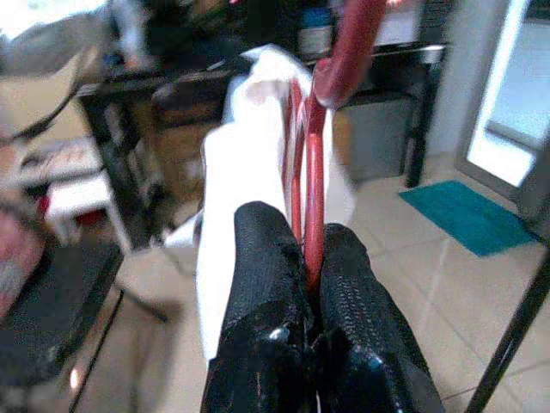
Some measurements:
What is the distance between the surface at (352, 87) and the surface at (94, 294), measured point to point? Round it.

Approx. 0.92 metres

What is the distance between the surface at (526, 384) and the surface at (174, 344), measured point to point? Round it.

Approx. 0.96 metres

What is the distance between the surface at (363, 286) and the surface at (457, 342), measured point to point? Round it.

Approx. 1.08 metres

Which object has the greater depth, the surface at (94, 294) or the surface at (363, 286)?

The surface at (94, 294)

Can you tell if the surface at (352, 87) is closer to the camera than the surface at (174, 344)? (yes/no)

Yes

